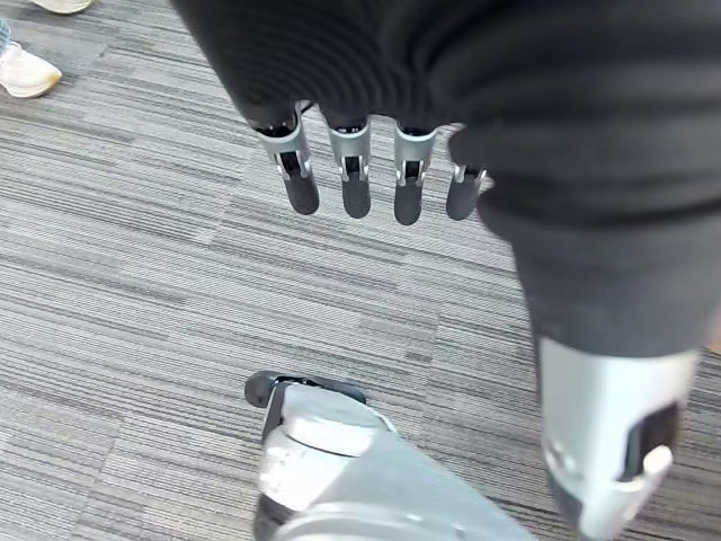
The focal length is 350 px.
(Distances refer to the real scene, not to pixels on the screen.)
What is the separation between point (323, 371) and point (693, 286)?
1.680ft

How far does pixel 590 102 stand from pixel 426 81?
0.03 metres

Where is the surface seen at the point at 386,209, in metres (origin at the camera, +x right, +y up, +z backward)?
(0.035, 0.153, -0.657)

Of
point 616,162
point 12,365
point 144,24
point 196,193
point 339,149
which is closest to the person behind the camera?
point 616,162

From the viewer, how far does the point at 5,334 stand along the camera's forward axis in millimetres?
512

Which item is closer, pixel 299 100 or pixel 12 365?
pixel 299 100

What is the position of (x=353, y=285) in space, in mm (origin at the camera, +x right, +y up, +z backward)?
(-26, 9, -590)

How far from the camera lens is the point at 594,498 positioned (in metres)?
0.07

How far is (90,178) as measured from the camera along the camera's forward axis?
0.62 meters

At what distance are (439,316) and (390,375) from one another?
5.12 inches

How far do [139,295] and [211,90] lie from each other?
1.483ft

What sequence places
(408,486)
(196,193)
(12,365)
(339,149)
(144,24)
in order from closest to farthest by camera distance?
(339,149) → (408,486) → (12,365) → (196,193) → (144,24)

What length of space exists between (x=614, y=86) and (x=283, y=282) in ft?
1.86

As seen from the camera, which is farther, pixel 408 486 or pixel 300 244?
pixel 300 244

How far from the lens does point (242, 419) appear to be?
19.73 inches

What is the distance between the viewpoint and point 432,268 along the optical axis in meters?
0.61

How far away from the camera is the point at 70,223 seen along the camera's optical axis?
58.7cm

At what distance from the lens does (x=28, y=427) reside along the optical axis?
480 mm

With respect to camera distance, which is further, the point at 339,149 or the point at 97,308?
the point at 97,308

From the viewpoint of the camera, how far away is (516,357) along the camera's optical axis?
56.6 centimetres

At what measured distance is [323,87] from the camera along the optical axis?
0.249 feet

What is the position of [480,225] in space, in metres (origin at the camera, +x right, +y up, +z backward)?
(0.209, 0.121, -0.659)

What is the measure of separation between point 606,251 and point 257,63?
0.07 metres
